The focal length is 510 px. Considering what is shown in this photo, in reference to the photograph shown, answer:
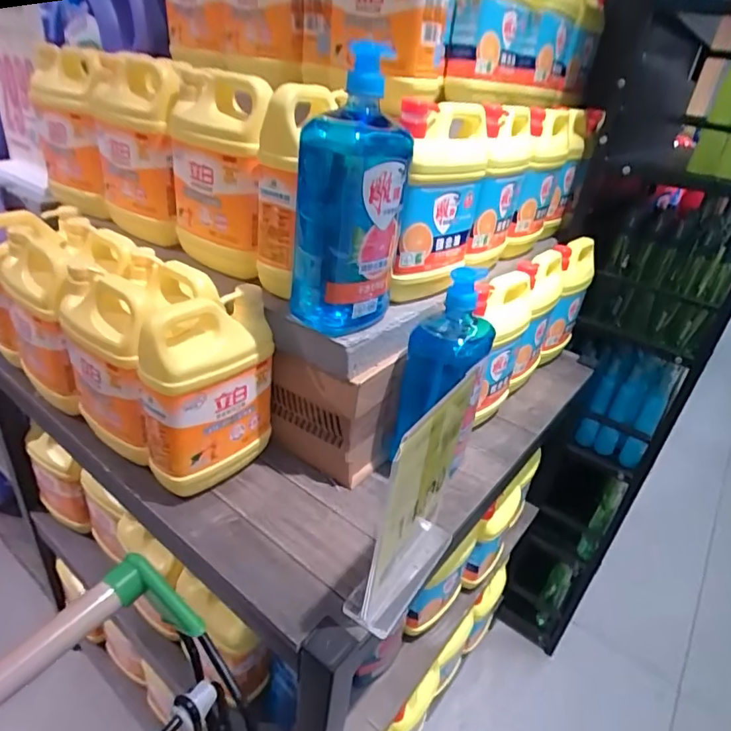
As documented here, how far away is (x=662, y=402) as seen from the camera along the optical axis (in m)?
1.04

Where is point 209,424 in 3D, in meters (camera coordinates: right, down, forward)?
(-0.170, 0.064, 0.553)

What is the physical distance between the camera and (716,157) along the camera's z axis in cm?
83.8

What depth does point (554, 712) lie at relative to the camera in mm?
1275

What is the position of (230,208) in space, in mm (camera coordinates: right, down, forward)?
(-157, -182, 589)

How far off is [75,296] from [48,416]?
229 millimetres

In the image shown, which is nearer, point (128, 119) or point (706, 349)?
point (128, 119)

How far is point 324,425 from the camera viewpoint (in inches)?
23.63

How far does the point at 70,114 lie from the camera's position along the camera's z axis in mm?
721

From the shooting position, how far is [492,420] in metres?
0.79

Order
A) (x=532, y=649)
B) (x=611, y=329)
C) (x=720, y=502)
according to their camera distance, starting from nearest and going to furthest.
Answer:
1. (x=611, y=329)
2. (x=532, y=649)
3. (x=720, y=502)

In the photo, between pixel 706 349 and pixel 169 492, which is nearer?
pixel 169 492

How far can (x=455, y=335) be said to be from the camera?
1.894ft

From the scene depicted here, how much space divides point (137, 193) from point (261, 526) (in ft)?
1.54

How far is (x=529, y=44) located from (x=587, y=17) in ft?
0.74

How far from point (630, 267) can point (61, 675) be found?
144.8cm

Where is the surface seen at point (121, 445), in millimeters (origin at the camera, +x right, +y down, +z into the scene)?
(-294, 97, 610)

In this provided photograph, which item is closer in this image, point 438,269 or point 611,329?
point 438,269

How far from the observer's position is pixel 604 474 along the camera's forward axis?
3.722 ft

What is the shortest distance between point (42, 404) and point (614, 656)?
1.50 m

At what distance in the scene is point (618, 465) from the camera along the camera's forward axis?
1098mm

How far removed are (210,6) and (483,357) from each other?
67.0 centimetres

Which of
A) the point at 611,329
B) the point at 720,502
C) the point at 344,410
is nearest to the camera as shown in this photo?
the point at 344,410
